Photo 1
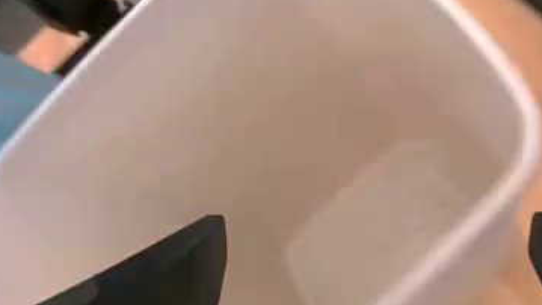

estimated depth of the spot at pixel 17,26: 2229 mm
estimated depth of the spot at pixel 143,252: 89 mm
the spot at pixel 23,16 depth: 2229 mm
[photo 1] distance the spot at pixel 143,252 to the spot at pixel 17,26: 2453 mm
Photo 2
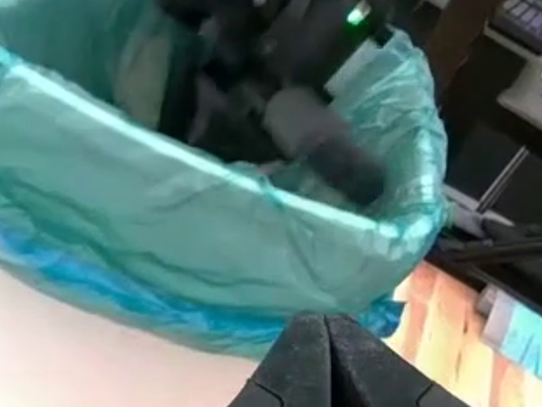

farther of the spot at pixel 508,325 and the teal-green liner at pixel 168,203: the spot at pixel 508,325
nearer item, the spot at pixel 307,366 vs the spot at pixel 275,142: the spot at pixel 307,366
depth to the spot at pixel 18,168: 187 mm
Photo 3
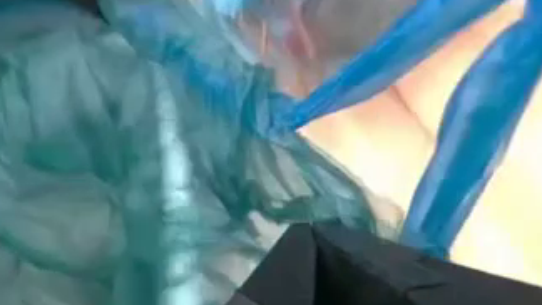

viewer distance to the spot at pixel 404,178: 428 mm
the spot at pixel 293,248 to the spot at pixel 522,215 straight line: 328 mm
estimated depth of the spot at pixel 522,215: 371 mm
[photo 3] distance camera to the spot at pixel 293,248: 91 mm
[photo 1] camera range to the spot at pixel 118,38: 228 mm
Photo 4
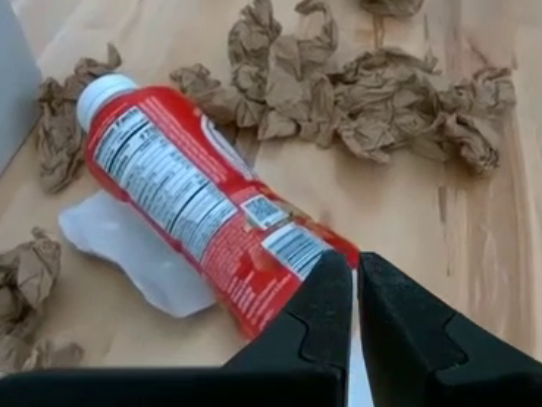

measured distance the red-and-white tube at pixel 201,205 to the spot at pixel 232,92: 96 mm
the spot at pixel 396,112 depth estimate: 305 mm
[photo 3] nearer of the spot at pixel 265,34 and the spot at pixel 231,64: the spot at pixel 231,64
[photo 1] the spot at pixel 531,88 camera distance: 411 mm
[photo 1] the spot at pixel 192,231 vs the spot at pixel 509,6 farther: the spot at pixel 509,6
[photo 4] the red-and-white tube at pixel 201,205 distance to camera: 215 mm
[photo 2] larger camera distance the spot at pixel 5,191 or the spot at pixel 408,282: the spot at pixel 408,282
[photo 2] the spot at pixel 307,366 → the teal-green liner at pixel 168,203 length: 113 mm
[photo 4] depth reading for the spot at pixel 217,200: 214 mm
